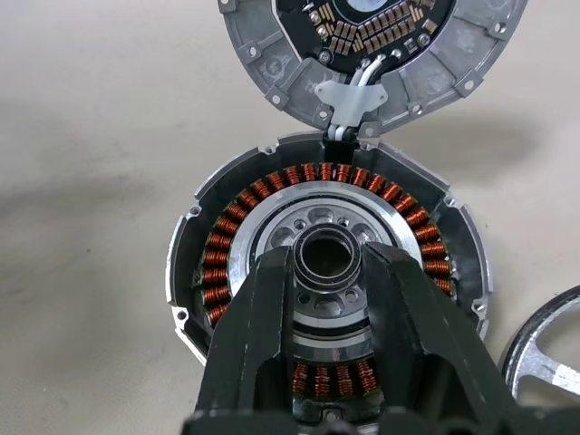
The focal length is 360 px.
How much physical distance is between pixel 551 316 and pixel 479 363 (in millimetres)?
57

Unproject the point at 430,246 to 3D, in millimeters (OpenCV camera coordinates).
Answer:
(43, 9, 106)

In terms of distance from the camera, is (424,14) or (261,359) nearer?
(261,359)

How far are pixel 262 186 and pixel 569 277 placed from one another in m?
0.106

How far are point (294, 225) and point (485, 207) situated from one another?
0.074 meters

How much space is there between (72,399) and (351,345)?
3.61 inches

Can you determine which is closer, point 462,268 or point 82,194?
point 462,268

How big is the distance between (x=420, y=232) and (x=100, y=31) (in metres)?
0.219

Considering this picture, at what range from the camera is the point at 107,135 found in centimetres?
16.8

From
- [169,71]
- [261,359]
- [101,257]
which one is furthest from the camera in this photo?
[169,71]

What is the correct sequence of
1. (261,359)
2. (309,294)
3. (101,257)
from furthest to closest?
(101,257), (309,294), (261,359)

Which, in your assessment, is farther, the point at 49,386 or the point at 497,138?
the point at 497,138

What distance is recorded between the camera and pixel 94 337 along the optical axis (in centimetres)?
12.2

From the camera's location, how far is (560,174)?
0.134 meters

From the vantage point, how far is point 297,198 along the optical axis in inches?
4.56

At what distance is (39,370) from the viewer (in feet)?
0.387

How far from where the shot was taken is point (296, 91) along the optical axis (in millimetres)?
118

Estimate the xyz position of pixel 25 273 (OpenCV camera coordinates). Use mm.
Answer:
(-102, 22, 136)

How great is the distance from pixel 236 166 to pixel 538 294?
0.353 feet

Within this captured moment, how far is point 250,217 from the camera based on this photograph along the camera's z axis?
114mm

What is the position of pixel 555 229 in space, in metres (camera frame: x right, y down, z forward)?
(0.095, 0.004, 0.124)

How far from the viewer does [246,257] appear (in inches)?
4.21

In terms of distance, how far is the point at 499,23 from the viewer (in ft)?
0.329
